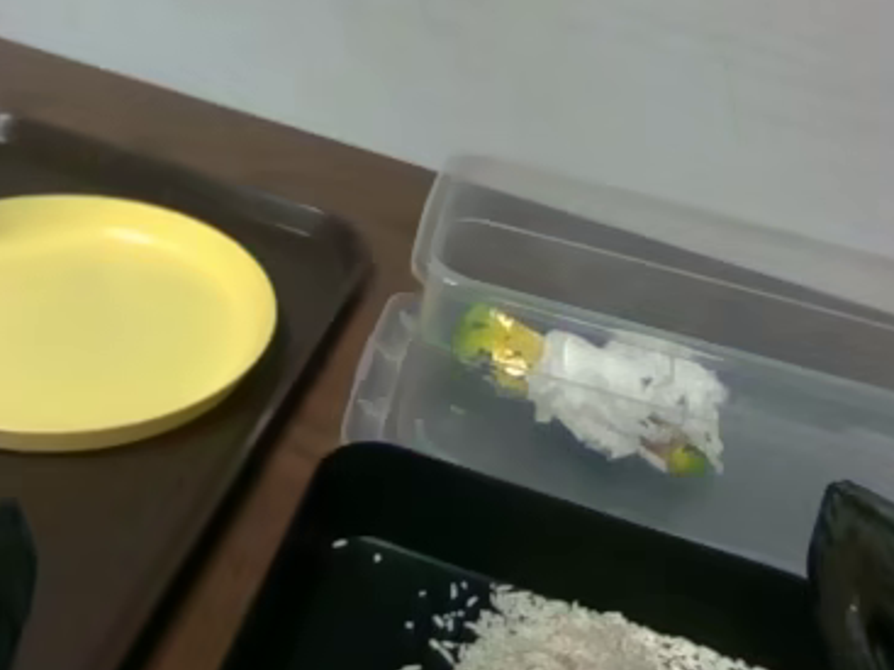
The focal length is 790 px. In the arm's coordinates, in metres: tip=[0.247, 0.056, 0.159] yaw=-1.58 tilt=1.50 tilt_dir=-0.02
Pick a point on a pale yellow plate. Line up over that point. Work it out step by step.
Pale yellow plate: at (57, 320)
Going straight down, the gripper lands: below the image
Offset right in the image ≈ -0.141 m
Offset up in the image ≈ 0.247 m
Image right, in the arm's axes = (cos(yaw), sin(yaw)) = (cos(-1.58), sin(-1.58)) = (-0.009, -1.000)
Image up, in the arm's axes = (-sin(yaw), cos(yaw)) = (1.000, -0.009)
Move = offset right × image right + offset up × image up = -0.141 × (-0.009, -1.000) + 0.247 × (1.000, -0.009) = (0.248, 0.139) m
Target = tip + move = (0.247, 0.056) + (0.248, 0.139) = (0.495, 0.195) m
Length of the move = √(0.248² + 0.139²) = 0.284 m
Lined up to begin with (within 0.02 m)? 0.284 ≥ 0.02, so no
